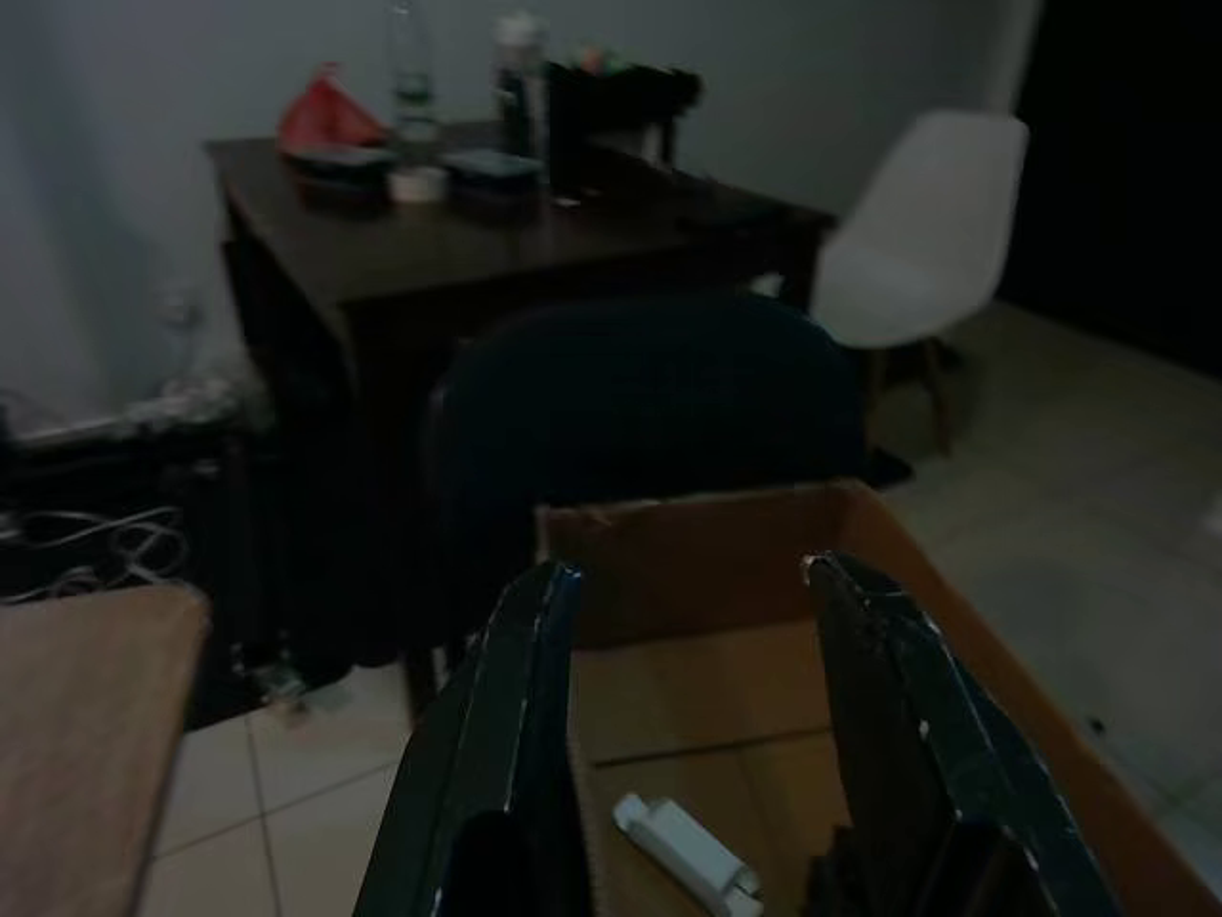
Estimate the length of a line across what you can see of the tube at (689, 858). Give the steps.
Actual span ≈ 4.0 cm
Edges: (673, 877), (711, 834)
Apparent span = √((711 − 673)² + (877 − 834)²) = 57 px
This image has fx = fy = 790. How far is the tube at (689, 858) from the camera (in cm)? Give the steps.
Distance from the camera = focal length × actual span ÷ apparent span = 790 × 4.0 ÷ 57 = 55.4 cm
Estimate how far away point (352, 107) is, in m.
1.352
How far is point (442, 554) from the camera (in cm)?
65.4
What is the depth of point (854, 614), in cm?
8.9
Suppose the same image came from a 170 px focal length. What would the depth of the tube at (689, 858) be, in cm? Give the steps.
Distance from the camera = focal length × actual span ÷ apparent span = 170 × 4.0 ÷ 57 = 11.9 cm
